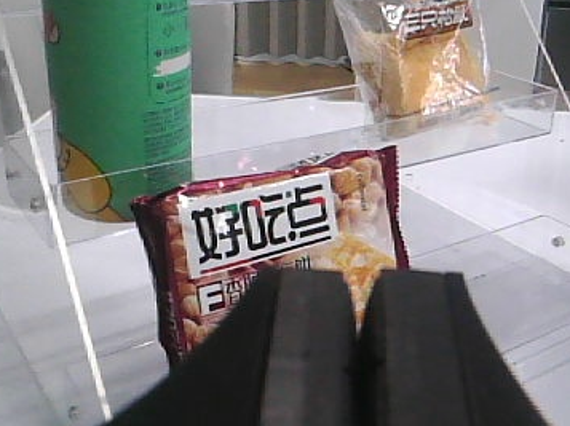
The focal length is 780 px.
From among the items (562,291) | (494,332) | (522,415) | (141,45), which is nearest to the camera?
(522,415)

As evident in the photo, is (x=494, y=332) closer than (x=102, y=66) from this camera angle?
No

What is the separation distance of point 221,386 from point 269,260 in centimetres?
28.7

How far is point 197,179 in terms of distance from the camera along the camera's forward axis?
1.275ft

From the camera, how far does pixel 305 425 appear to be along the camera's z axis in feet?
0.27

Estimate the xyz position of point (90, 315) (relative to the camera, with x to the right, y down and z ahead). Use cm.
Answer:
(-11.9, 6.2, 50.9)

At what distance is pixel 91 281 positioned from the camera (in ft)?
1.79

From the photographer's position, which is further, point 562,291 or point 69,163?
point 562,291

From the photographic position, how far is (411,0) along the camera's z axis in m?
0.49

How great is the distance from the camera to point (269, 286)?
110 millimetres

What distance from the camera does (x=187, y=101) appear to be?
0.39 metres

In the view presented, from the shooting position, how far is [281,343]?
0.10 metres

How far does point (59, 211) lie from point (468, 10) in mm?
286

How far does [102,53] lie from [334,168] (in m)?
0.12

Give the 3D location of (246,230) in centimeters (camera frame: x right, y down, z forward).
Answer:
(-1.8, 0.8, 36.8)

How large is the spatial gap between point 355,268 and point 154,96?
13.1cm

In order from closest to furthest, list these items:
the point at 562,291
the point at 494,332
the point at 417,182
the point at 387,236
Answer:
the point at 387,236 < the point at 494,332 < the point at 562,291 < the point at 417,182

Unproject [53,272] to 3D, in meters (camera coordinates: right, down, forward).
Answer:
(-0.156, 0.039, 0.557)

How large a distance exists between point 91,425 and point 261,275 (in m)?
0.33

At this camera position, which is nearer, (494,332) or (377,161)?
(377,161)

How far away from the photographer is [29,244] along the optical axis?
0.59m

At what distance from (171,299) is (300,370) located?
274 millimetres

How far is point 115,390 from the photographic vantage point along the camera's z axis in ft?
1.44
